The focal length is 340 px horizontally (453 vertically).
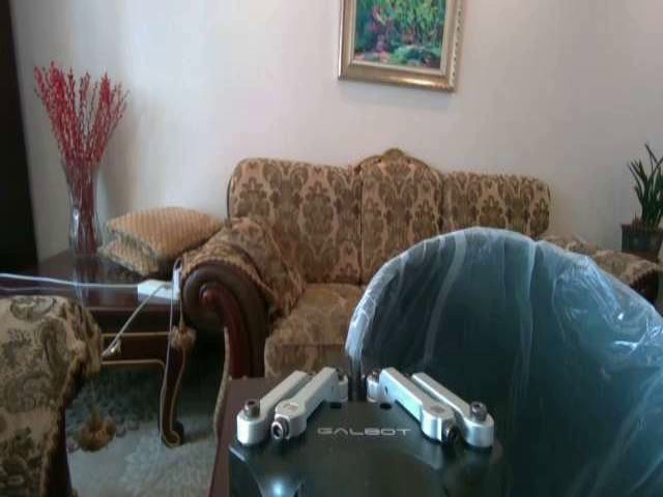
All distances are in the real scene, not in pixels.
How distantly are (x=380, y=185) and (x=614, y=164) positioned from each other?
2.015m

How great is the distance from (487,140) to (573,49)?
0.810 metres

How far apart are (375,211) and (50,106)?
5.693 ft

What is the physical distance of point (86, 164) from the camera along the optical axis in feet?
5.828

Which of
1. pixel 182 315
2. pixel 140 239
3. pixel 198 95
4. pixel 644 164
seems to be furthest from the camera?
pixel 644 164

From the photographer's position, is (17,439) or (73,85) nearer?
(17,439)

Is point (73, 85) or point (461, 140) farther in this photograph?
point (461, 140)

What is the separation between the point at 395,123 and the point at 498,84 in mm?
790

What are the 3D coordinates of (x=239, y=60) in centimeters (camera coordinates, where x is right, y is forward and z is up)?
(-57.3, 203.1, 85.7)

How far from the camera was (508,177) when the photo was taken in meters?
2.187

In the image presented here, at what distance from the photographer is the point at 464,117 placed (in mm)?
2345

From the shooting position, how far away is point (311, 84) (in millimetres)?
2129

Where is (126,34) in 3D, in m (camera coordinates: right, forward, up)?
(-1.178, 1.901, 0.913)

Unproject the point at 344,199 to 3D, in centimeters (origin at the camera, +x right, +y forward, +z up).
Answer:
(5.7, 196.4, 22.1)

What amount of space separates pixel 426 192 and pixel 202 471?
5.287 feet

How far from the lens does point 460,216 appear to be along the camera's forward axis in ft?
6.780

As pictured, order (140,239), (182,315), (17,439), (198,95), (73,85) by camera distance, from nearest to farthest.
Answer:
(17,439) → (182,315) → (140,239) → (73,85) → (198,95)

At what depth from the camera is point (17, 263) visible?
179.9cm

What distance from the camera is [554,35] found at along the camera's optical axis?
237.7 centimetres

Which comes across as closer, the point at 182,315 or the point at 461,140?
the point at 182,315

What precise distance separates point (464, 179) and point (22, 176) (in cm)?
254.9

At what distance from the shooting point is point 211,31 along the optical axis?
1.981m

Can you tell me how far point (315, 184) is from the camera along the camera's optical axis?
6.312ft
